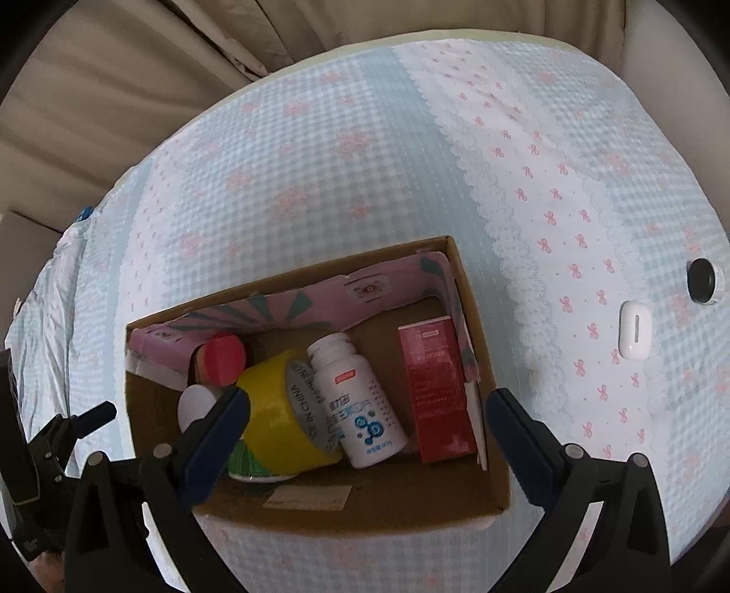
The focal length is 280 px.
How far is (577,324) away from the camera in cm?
20.0

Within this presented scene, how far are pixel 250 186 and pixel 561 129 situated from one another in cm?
42.2

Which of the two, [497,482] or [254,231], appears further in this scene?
[254,231]

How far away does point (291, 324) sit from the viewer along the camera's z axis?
23.6 cm

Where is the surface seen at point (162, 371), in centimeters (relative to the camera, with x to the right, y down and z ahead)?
(-22.0, 6.9, 23.8)

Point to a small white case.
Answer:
[635,331]

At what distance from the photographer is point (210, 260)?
31.5 cm

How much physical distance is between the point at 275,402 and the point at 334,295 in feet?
0.268

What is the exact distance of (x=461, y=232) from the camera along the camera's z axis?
24.5 cm

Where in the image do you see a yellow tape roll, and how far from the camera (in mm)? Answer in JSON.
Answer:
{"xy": [278, 420], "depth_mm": 160}

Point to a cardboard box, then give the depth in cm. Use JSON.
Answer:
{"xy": [481, 348], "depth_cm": 13.3}

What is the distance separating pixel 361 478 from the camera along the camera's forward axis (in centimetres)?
18.9

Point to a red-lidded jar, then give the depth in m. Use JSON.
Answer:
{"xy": [224, 358], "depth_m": 0.231}

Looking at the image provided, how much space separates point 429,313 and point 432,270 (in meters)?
0.059

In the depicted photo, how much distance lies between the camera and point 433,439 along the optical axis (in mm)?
177

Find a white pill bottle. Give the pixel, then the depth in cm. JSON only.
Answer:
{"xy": [356, 402], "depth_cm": 19.3}

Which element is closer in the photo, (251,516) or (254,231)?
(251,516)

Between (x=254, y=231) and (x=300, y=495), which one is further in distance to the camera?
(x=254, y=231)

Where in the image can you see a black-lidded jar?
[705,281]

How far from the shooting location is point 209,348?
23.6cm

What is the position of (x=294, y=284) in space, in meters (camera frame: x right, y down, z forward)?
(-0.045, -0.015, 0.175)

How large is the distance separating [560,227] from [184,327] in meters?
0.375

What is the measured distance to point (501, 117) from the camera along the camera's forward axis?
26.1 centimetres
